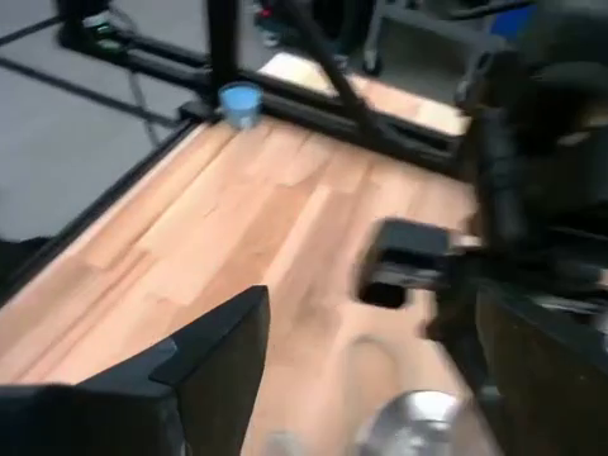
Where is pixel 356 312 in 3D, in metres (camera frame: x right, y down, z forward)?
(0.048, 0.076, 0.367)

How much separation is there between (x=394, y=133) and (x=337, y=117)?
0.078 m

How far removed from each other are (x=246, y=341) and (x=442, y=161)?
0.463 m

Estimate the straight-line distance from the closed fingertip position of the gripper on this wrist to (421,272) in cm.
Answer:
9.7

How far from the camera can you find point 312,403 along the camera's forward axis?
1.025ft

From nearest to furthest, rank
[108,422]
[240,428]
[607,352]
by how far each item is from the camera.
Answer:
[108,422]
[607,352]
[240,428]

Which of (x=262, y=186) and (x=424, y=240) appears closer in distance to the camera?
(x=424, y=240)

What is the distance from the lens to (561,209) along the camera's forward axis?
153mm

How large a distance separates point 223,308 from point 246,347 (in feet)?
0.034

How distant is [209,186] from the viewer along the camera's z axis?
0.455 meters

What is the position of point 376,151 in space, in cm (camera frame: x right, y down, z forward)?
(9.5, -9.9, 52.3)

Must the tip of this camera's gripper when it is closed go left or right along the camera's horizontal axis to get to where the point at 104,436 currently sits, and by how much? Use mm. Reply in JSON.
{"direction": "left", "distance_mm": 40}

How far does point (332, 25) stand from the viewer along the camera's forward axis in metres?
2.161

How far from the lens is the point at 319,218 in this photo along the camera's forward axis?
437mm

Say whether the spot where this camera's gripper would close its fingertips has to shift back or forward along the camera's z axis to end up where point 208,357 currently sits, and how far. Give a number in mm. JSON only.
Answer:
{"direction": "back", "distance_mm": 40}

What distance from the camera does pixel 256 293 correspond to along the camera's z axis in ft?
0.325

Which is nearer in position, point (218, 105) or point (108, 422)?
point (108, 422)

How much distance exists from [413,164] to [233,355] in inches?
18.57

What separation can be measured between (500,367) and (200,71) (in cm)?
56.2

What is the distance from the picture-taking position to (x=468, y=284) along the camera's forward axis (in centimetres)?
18.7

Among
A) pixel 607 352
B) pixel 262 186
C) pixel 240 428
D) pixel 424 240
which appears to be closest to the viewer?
pixel 607 352

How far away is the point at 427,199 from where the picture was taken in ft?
1.553

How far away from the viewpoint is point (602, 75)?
158mm

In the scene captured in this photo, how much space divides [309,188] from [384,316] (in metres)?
0.177

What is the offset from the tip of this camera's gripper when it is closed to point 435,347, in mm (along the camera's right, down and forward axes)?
(95, 85, 238)

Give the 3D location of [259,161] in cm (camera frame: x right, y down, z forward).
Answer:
(-5.3, -7.9, 49.5)

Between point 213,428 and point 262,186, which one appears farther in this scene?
point 262,186
